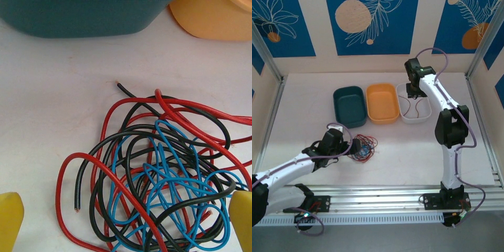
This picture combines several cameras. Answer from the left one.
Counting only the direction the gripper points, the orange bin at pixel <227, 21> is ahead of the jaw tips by 5.6 in.
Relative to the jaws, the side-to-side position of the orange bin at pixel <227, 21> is 3.7 in right.
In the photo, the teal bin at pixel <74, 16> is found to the left of the gripper.
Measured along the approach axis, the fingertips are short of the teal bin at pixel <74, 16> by 3.2 in.
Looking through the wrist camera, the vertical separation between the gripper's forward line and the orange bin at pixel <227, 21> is 3.0 in up.
